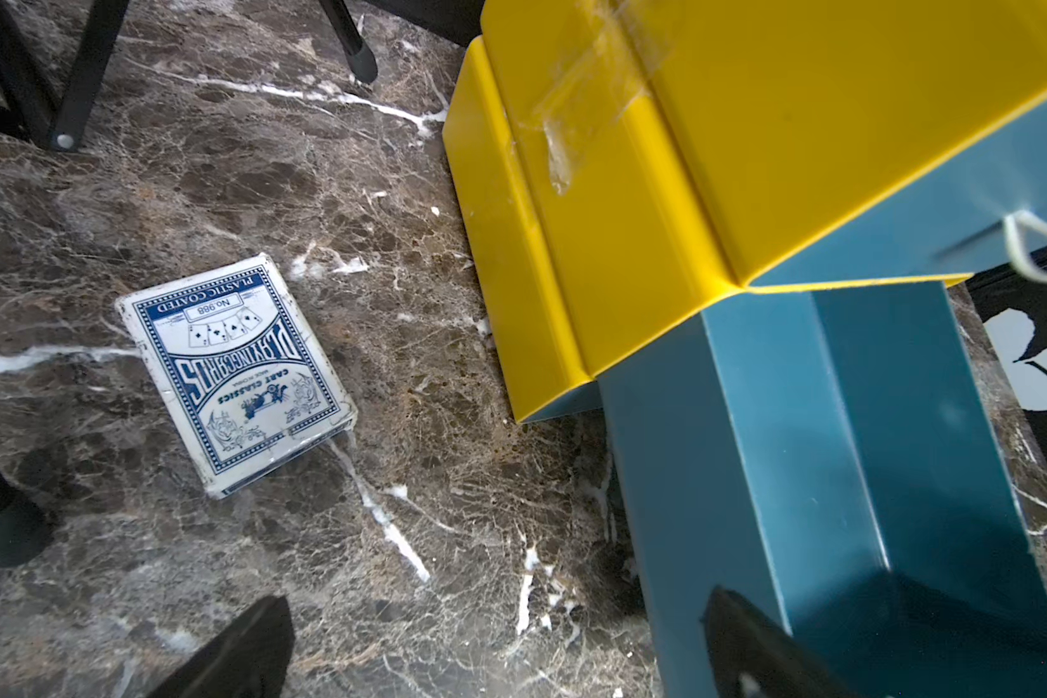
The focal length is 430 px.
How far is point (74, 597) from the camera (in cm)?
16.0
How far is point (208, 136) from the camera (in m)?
0.25
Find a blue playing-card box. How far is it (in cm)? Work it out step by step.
Location: (236, 375)
Opposite edges: (195, 275), (287, 461)
Size in the image = √((287 - 195)² + (461 - 275)²) = 208 px
True size ≈ 9.2 cm
Depth = focal length · true size / size in the image = 430 · 9.2 / 208 = 19.0 cm
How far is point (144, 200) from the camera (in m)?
0.22
